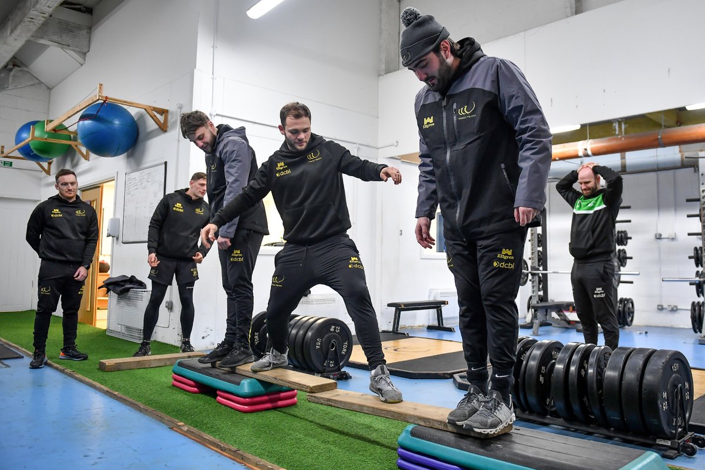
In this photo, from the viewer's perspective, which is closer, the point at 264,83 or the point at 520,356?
the point at 520,356

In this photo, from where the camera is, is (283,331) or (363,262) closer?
(283,331)

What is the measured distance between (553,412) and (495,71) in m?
1.84

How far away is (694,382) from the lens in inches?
141

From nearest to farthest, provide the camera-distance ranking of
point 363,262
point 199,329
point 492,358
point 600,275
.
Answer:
point 492,358 < point 600,275 < point 199,329 < point 363,262

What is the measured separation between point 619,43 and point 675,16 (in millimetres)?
477

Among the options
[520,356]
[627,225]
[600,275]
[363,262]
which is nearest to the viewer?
[520,356]

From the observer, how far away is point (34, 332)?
4.11 meters

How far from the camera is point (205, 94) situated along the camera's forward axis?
211 inches

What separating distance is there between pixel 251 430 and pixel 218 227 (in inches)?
41.4

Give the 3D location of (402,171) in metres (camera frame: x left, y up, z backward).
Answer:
(-0.71, 0.89, -7.20)

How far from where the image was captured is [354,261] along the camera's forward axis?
96.6 inches

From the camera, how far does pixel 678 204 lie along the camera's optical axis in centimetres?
802

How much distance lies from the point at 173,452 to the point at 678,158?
26.2ft

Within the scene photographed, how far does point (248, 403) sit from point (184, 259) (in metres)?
2.04

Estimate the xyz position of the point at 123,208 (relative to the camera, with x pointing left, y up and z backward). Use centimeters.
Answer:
(286, 33, -639)

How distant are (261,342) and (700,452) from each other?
8.98ft

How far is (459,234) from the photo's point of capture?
6.18 feet

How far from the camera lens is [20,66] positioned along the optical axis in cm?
876

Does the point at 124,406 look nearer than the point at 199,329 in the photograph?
Yes

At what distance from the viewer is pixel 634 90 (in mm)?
4773

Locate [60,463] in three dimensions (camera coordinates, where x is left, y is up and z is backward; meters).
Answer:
(1.20, -0.94, -2.11)

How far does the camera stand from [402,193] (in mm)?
7188
